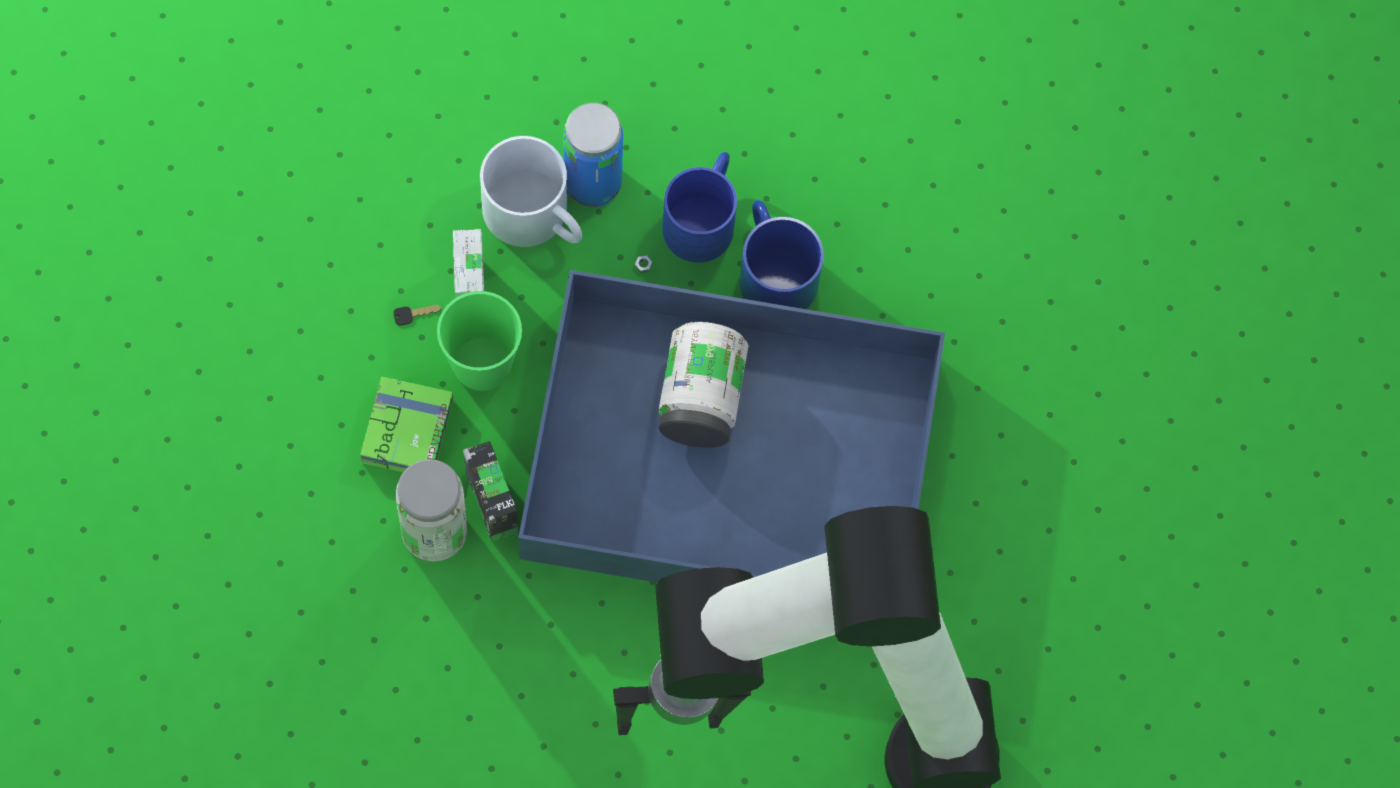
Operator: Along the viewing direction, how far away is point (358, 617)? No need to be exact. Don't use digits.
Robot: Three hundred fifty centimetres
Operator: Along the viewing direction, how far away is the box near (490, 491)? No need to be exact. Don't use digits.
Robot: Three hundred forty-seven centimetres
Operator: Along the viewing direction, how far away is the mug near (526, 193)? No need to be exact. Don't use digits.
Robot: Three hundred sixty-six centimetres
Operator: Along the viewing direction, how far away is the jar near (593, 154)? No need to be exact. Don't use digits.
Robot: Three hundred fifty-three centimetres
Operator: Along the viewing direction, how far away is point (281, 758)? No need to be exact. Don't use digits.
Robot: Three hundred forty-four centimetres
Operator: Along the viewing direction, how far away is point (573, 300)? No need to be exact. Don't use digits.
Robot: Three hundred sixty-two centimetres
